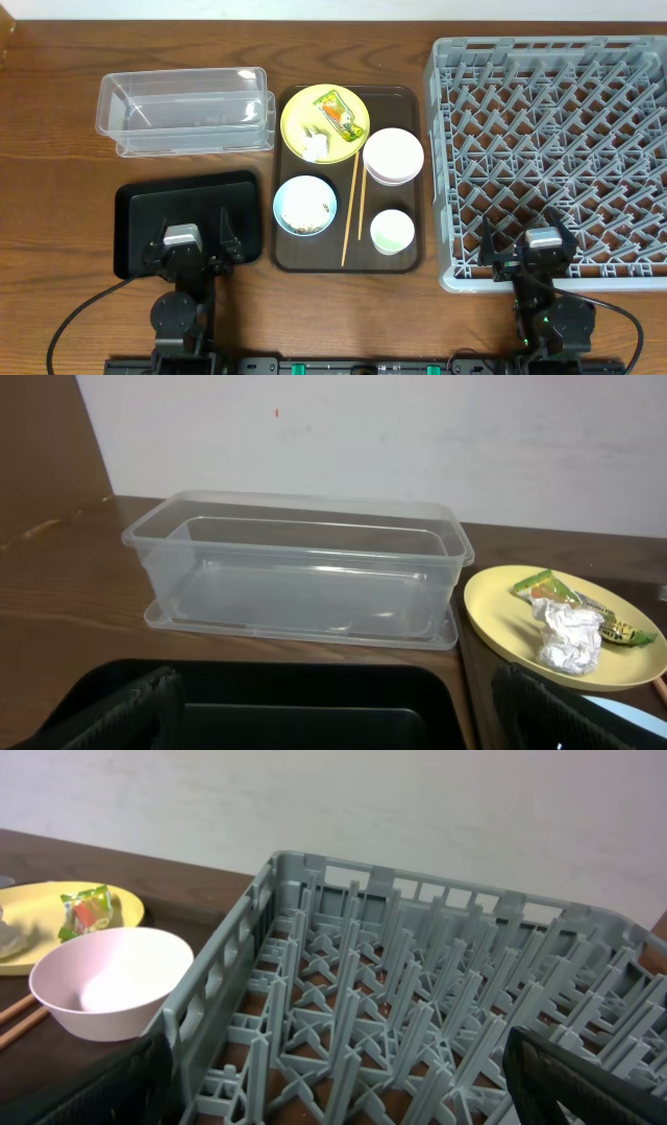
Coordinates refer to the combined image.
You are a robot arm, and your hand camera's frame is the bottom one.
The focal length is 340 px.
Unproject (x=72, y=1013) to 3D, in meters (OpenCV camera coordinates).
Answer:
(-0.184, 0.056, 0.239)

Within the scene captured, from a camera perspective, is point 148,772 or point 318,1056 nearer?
point 318,1056

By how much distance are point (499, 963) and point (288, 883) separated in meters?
0.286

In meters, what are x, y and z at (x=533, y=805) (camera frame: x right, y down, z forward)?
(0.318, -0.203, 0.523)

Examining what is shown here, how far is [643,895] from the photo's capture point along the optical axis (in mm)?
579

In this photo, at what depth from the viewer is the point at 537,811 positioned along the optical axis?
526 millimetres

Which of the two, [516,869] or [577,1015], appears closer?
[577,1015]

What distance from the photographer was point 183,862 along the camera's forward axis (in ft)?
2.014

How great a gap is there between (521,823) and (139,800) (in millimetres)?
629

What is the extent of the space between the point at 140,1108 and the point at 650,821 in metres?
0.733

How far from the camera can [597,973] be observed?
0.463 metres

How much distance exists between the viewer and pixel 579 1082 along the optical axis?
6.8cm

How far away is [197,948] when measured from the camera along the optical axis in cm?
40.3

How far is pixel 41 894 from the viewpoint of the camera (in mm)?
419

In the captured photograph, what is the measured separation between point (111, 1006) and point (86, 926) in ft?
0.487

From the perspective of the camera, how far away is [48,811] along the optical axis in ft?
1.930

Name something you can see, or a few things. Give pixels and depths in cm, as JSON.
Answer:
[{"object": "white bowl", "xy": [110, 984], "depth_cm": 32.2}]

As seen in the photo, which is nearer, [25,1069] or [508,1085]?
[508,1085]
